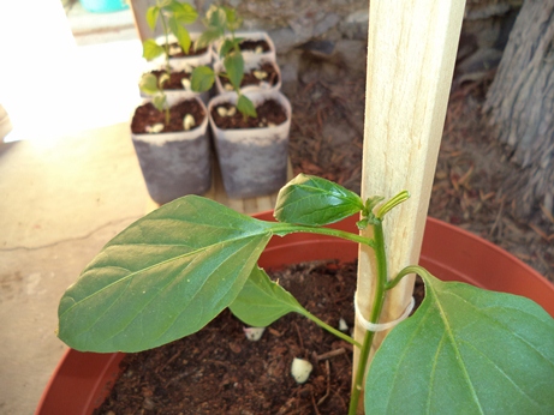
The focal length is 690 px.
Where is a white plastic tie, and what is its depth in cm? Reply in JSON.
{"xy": [381, 324], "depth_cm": 34.9}
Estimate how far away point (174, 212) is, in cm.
32.6
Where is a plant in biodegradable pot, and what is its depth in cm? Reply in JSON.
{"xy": [243, 118], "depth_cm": 57.2}
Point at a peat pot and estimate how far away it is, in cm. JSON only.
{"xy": [176, 158], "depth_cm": 56.8}
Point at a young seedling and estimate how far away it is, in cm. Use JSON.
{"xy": [227, 50], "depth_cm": 55.8}
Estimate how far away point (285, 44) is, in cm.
67.0
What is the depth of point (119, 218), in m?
0.60
